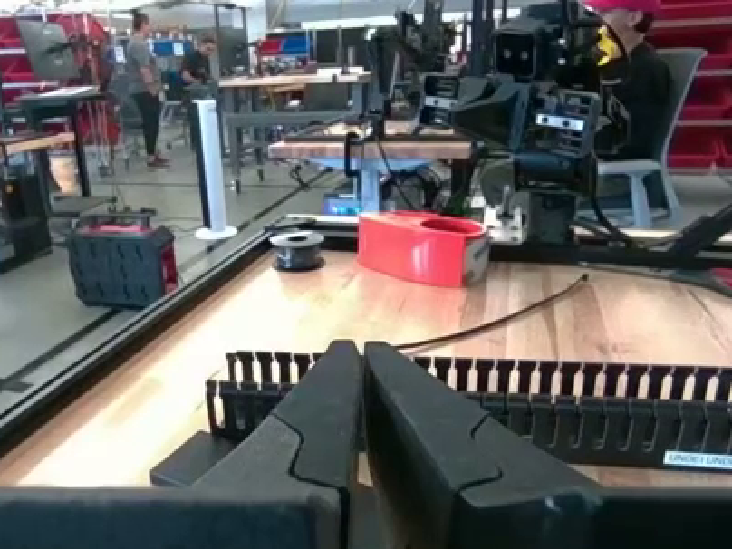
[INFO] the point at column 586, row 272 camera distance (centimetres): 70
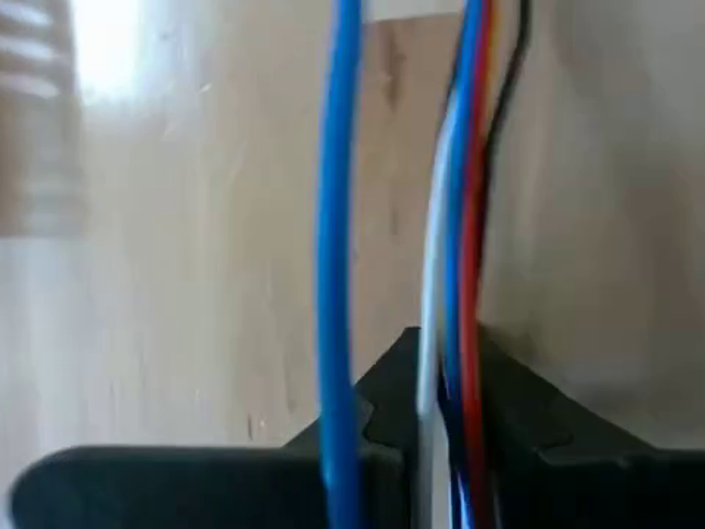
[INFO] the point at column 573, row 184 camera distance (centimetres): 9
